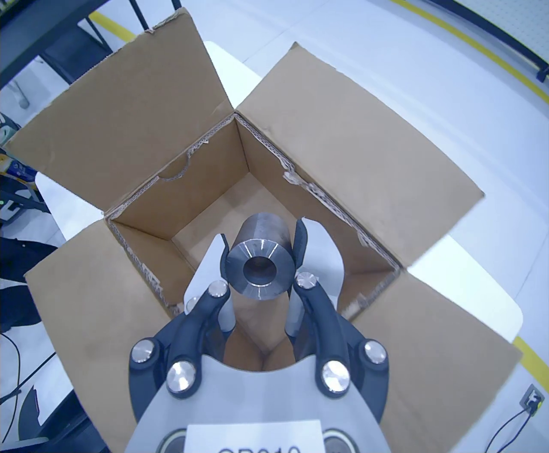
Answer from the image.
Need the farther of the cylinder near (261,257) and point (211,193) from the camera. Point (211,193)
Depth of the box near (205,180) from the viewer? Approx. 35.7cm
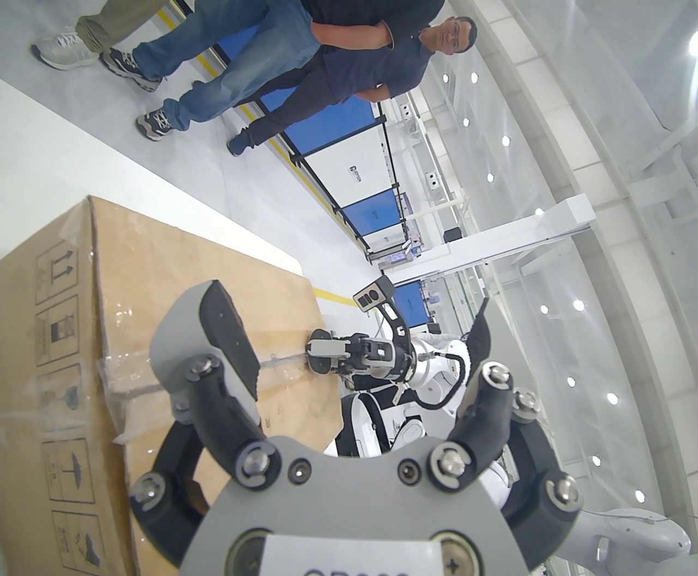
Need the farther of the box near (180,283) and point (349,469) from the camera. The box near (180,283)
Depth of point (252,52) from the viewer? Approx. 104.3cm
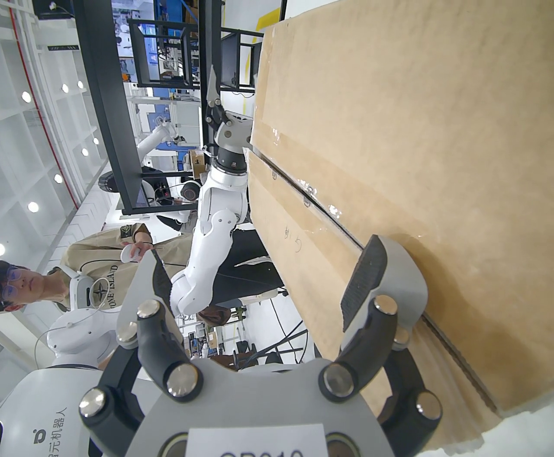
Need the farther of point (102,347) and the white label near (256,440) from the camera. Point (102,347)
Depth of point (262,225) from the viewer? Approx. 29.3cm
